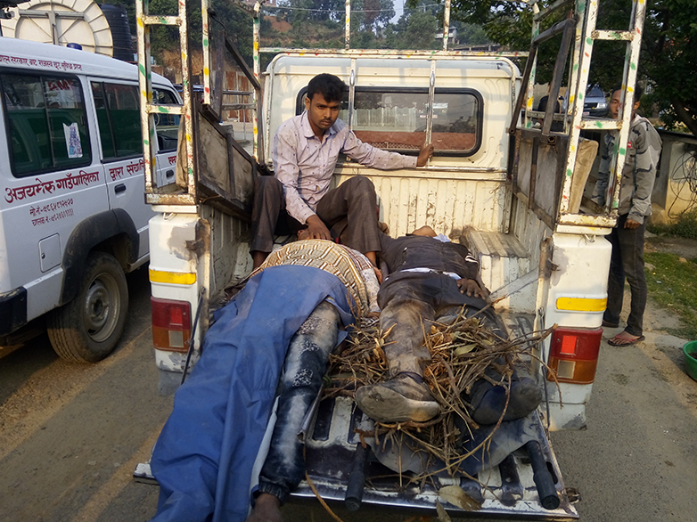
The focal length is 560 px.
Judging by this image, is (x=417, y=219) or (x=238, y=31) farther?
(x=238, y=31)

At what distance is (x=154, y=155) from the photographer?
2.70m

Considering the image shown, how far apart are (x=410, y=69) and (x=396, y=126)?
42 cm

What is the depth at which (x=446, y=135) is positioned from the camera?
415 cm

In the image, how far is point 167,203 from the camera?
8.73ft

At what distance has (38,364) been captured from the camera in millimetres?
4288

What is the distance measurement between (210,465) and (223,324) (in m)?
0.69

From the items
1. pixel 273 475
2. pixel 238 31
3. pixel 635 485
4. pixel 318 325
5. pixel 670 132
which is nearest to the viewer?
pixel 273 475

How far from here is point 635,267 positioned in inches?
186

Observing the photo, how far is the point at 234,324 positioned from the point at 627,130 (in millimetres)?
1917

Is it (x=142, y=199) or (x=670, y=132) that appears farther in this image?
(x=670, y=132)

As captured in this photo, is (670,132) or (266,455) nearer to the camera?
(266,455)

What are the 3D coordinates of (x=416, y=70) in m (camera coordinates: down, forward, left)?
(-1.41, 4.10, -0.50)

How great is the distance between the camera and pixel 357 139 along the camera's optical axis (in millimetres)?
4079

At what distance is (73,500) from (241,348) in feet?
4.61

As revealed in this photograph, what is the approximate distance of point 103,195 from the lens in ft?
14.2

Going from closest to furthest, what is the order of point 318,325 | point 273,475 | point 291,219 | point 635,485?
point 273,475 → point 318,325 → point 635,485 → point 291,219

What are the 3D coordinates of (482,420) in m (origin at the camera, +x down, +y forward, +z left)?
(0.58, 2.04, -0.49)

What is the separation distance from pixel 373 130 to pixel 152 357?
2492mm

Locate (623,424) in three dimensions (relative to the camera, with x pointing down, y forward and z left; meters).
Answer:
(1.09, 3.75, -1.84)

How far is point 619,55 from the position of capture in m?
7.19

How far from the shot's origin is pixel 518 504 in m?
1.96

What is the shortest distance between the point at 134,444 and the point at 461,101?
3.21 meters
